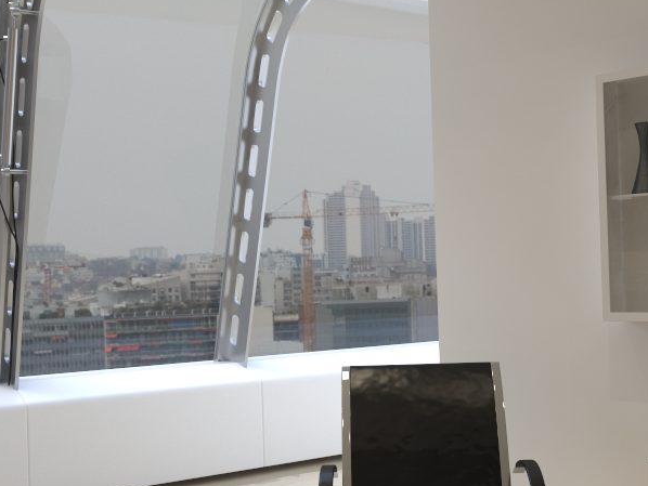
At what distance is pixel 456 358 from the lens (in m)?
4.22

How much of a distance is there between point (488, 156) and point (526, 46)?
1.59 feet

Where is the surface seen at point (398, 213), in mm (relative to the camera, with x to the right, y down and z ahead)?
(570, -224, 7362)

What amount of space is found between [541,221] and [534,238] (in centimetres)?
8

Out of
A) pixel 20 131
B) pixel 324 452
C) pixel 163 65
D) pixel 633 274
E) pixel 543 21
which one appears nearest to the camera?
pixel 633 274

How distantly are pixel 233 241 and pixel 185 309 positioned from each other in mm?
559

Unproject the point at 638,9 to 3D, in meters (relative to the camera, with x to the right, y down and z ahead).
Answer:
(1.20, -0.89, 3.64)

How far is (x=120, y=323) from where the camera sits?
6318 millimetres

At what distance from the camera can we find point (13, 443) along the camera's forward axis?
5482mm

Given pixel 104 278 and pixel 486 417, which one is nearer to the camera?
pixel 486 417

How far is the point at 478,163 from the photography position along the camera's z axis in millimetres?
4144

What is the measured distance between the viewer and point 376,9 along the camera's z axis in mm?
6551

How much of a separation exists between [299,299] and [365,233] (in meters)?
0.72

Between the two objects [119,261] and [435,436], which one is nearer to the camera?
[435,436]

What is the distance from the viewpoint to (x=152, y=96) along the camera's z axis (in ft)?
19.9

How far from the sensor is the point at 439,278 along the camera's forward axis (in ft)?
14.0

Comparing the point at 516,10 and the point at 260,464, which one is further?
the point at 260,464

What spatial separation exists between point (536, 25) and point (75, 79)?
2.98m

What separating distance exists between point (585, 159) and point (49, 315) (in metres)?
3.64

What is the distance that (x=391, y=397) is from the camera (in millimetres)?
3695

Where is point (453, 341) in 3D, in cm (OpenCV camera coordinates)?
(57, 44, 423)

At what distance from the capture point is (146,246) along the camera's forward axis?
6.29 meters

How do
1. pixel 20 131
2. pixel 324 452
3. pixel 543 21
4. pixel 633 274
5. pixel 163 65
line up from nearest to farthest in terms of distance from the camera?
pixel 633 274, pixel 543 21, pixel 20 131, pixel 163 65, pixel 324 452
